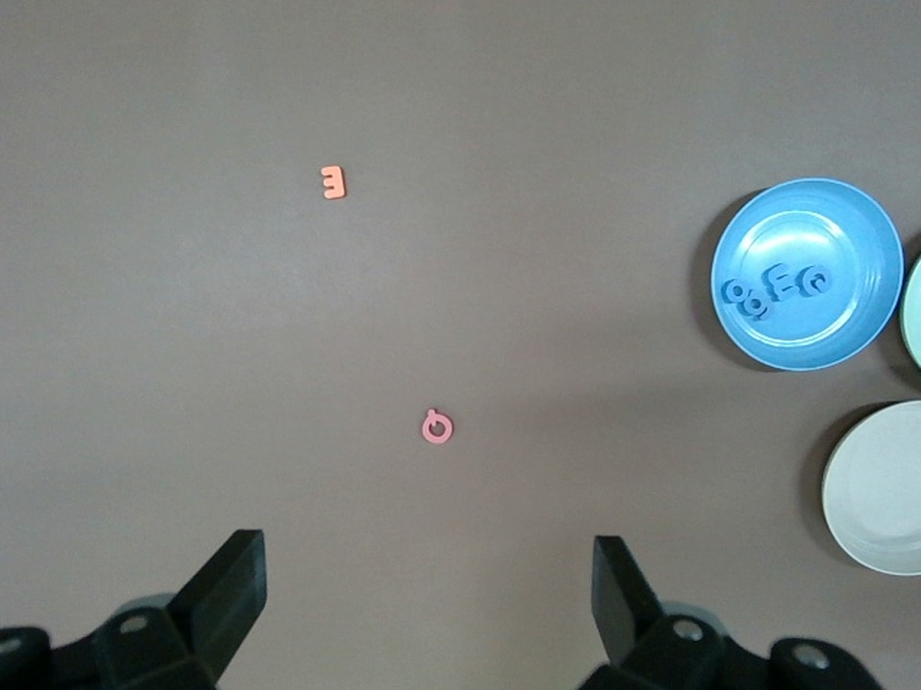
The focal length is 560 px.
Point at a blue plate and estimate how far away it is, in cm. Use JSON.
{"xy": [808, 262], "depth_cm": 58.6}
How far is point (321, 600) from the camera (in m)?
0.639
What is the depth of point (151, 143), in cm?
58.0
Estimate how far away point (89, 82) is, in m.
0.573
